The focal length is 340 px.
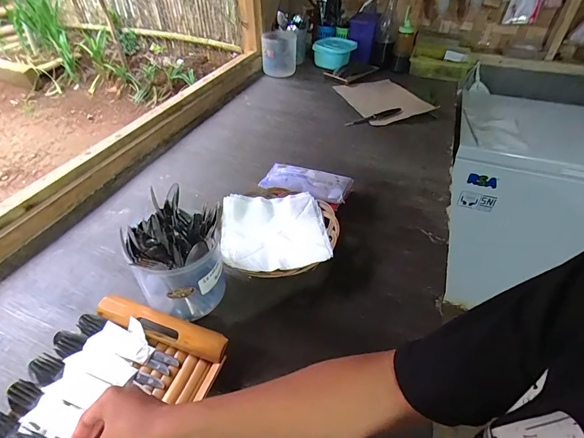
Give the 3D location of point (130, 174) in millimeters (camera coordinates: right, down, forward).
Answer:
(-415, -114, 887)

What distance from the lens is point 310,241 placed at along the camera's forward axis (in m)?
0.66

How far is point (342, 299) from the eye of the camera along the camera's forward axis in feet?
2.01

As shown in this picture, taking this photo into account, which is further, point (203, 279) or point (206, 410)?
point (203, 279)

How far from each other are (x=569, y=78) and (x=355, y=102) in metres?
0.93

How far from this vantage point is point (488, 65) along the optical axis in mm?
1452

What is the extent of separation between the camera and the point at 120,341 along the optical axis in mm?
521

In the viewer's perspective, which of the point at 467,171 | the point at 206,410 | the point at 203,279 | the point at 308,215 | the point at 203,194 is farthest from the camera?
the point at 467,171

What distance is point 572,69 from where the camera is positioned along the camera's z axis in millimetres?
1369

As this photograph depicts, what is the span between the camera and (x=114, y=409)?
375mm

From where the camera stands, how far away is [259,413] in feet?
1.17

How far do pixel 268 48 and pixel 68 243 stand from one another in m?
1.00

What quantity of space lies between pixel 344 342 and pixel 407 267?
0.20 m

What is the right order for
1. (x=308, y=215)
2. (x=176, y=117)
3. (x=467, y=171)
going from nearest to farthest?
(x=308, y=215), (x=176, y=117), (x=467, y=171)

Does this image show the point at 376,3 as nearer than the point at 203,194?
No

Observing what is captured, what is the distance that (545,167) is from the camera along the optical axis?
1.15 m

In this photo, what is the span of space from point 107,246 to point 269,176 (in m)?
0.37

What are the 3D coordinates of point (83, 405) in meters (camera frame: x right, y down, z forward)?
(-0.277, 0.247, 0.458)

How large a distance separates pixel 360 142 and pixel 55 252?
824 mm

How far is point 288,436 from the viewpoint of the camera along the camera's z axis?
0.36 metres

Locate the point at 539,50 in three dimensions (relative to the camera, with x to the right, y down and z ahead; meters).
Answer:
(0.992, -0.673, 1.372)

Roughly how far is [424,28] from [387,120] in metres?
0.66

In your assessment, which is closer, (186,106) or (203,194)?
(203,194)
